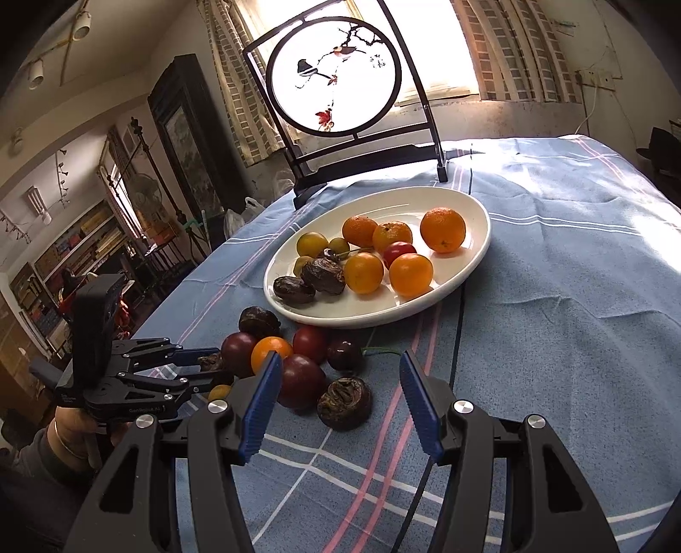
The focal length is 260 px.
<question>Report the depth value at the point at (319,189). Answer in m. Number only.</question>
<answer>0.670</answer>
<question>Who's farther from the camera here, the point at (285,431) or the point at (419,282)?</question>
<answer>point at (419,282)</answer>
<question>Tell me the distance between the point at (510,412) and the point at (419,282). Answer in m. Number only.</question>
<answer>0.122</answer>
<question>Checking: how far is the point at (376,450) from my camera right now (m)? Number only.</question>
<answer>0.132</answer>
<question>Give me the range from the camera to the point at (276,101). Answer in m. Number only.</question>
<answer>0.476</answer>
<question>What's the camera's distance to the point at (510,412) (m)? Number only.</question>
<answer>0.116</answer>
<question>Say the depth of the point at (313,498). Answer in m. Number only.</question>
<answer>0.117</answer>
